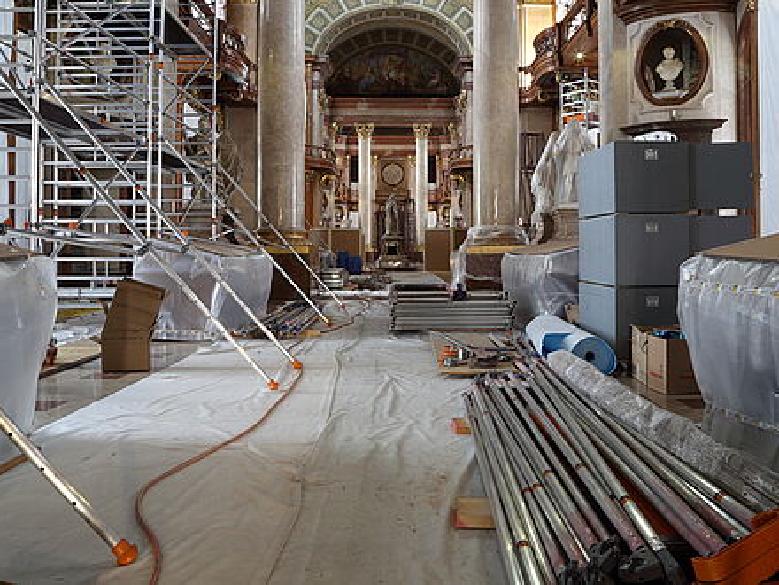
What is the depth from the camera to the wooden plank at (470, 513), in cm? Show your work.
Edges: (451, 513), (492, 513)
Real span across the view ≈ 13.5 cm
Apparent span = 492 - 451 = 41 px
Focal length ≈ 640 px
Distance = focal length · real span / apparent span = 640 · 13.5 / 41 = 210.7 cm
